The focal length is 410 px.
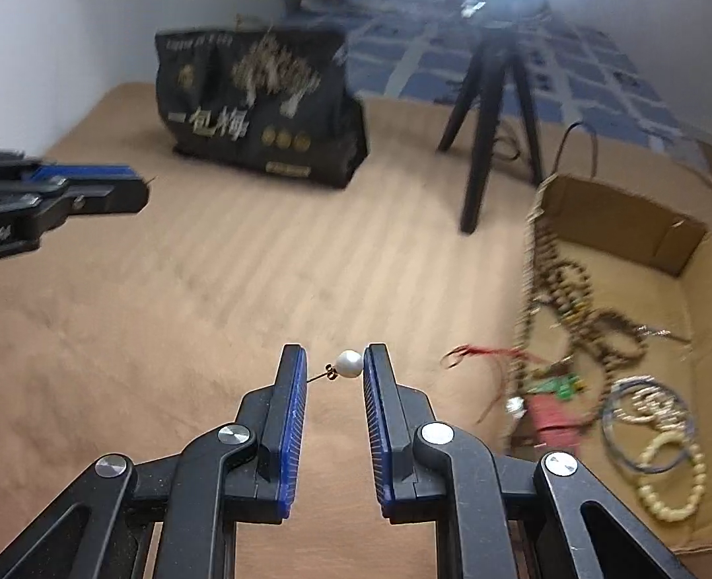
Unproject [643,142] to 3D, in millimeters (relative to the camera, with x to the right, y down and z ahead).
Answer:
(447, -211, 478)

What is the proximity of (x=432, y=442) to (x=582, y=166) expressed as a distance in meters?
0.446

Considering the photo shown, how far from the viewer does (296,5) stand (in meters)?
0.964

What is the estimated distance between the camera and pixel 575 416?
0.219 metres

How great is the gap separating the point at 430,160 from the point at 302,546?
0.370 metres

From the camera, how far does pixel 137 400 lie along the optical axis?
235 mm

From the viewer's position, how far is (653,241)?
0.281 m

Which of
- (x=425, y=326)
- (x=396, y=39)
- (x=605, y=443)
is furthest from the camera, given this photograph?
(x=396, y=39)

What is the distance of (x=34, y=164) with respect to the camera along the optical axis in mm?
140

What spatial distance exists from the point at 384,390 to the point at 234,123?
358 millimetres

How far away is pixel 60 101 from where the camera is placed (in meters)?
0.463

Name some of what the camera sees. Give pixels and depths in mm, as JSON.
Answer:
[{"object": "beads", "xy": [574, 302], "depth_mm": 269}]

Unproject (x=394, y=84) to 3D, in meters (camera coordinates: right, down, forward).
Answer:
(0.063, -0.315, 0.572)

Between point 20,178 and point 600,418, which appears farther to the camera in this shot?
point 600,418

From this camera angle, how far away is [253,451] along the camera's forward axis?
8.0 centimetres

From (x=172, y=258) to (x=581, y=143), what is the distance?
1.608ft

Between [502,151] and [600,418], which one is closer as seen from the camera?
[600,418]

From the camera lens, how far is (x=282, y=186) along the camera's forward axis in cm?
38.2
